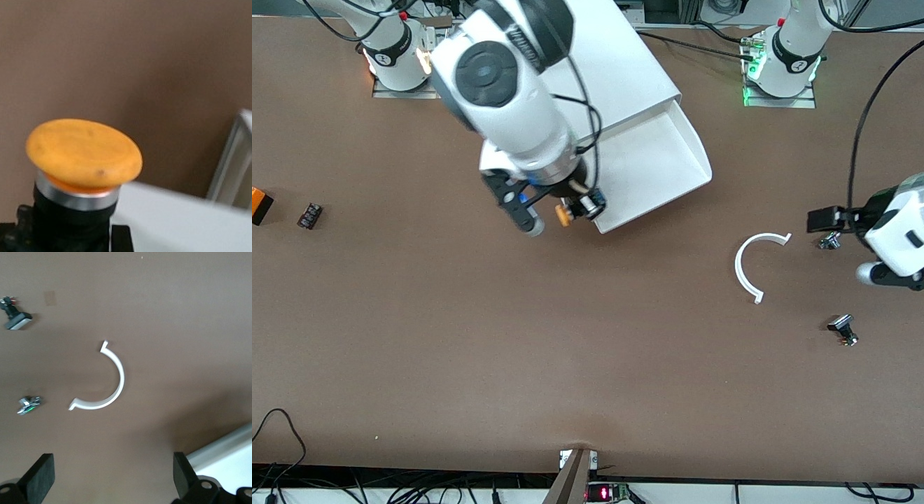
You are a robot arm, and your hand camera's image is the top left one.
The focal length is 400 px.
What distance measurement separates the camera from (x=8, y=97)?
492mm

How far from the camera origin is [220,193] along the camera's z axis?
19.36 inches

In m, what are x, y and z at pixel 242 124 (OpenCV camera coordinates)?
(0.130, -0.003, 0.464)

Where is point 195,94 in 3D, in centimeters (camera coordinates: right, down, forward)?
(8.1, -3.7, 48.0)

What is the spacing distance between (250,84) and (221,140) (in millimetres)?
77

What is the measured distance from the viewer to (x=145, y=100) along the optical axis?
486mm

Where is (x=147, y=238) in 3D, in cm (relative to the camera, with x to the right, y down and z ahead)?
(1.2, 6.6, 24.5)

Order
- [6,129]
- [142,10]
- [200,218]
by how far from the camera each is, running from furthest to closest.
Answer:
[6,129] > [142,10] > [200,218]

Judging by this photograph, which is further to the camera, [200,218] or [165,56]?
[165,56]

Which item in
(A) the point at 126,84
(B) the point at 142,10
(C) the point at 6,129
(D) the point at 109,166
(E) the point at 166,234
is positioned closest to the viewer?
(D) the point at 109,166

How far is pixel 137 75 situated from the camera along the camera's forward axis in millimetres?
473

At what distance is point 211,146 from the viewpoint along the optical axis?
50.6 cm

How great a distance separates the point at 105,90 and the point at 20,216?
33.9cm

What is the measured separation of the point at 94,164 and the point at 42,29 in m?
0.363

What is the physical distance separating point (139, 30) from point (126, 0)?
1.45 inches

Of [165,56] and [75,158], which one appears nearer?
[75,158]

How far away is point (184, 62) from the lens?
1.525 ft

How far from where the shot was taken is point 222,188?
48.8 cm

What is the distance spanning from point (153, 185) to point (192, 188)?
0.166ft

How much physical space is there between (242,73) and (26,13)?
25.6cm

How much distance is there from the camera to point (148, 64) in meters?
0.468

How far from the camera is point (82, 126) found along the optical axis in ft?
0.483

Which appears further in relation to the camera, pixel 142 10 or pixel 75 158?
pixel 142 10
